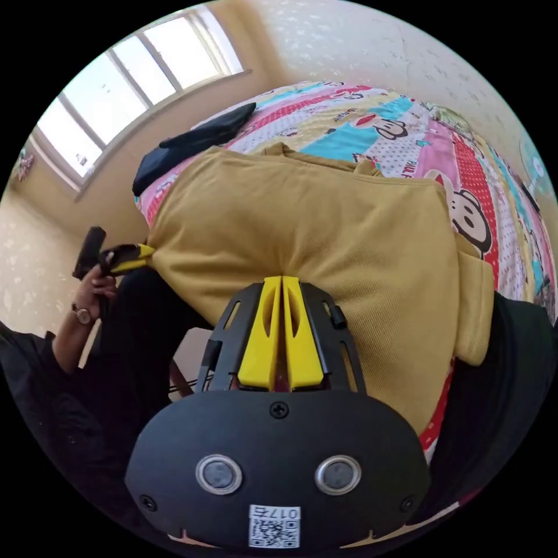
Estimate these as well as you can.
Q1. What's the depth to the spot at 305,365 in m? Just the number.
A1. 0.064

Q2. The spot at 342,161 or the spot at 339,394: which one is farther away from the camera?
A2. spot at 342,161

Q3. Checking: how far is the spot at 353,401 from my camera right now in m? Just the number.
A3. 0.045

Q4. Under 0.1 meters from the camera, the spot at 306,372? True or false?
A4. true

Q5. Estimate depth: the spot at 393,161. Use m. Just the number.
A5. 0.243

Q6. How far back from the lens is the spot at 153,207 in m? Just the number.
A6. 0.371

